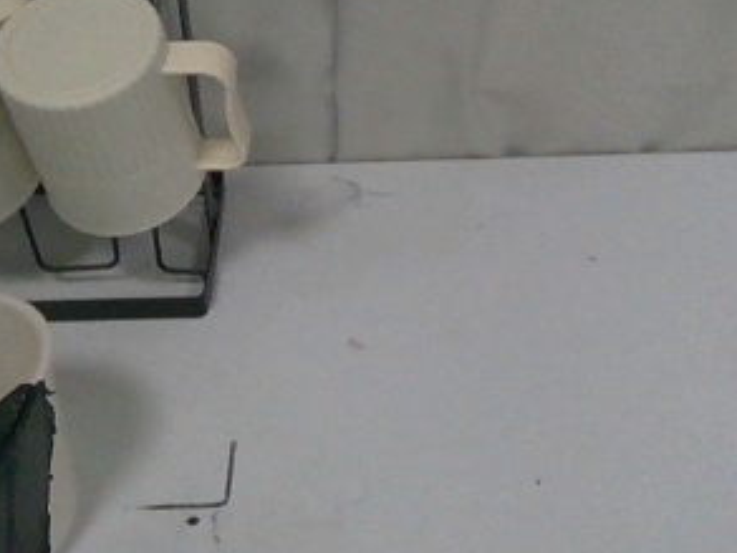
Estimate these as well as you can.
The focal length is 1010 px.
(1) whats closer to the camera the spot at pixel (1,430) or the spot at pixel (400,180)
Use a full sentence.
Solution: In the depth comparison of the spot at pixel (1,430) and the spot at pixel (400,180), the closer one is the spot at pixel (1,430).
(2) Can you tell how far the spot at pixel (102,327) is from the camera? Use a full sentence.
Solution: The camera is separated from the spot at pixel (102,327) by 508 millimetres.
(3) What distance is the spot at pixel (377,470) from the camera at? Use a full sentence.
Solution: In this image, the depth of the spot at pixel (377,470) is roughly 434 millimetres.
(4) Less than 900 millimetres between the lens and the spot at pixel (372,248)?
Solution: Yes
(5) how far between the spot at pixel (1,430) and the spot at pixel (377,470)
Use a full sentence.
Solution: The distance of the spot at pixel (1,430) from the spot at pixel (377,470) is about 348 millimetres.
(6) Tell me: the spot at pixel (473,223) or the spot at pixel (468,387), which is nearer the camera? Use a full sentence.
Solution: Looking at the spot at pixel (473,223) and the spot at pixel (468,387), what sits nearer the lens is the spot at pixel (468,387).
